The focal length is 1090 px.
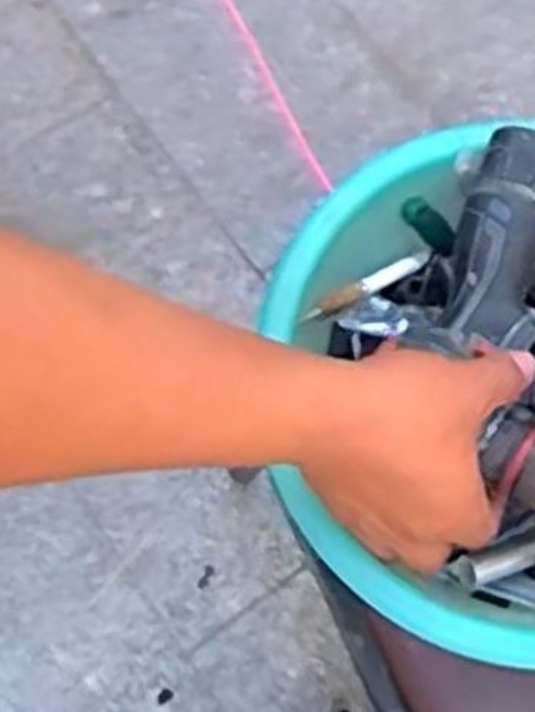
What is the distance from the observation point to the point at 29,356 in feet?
1.261

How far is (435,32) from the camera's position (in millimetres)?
1306

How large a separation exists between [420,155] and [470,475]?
22.5 cm

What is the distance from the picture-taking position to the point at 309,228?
0.645 metres

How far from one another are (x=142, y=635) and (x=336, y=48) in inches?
28.17

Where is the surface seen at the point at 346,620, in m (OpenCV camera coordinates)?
(0.050, 0.165, 0.692)

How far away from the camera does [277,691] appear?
3.636ft

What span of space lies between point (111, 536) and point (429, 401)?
714 millimetres

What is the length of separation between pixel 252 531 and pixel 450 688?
1.596 feet

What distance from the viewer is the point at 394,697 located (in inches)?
26.67

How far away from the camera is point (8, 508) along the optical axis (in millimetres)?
1164

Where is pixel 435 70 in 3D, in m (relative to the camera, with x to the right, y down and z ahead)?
(0.206, -0.349, 1.299)

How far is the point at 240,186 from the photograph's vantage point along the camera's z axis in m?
1.266

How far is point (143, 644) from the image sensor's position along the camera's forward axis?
1.122 m

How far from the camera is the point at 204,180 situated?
4.176 feet

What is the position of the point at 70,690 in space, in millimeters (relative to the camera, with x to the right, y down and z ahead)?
(-191, 328, 1116)

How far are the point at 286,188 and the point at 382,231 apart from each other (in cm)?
60.6

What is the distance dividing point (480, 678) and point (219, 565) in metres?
0.490
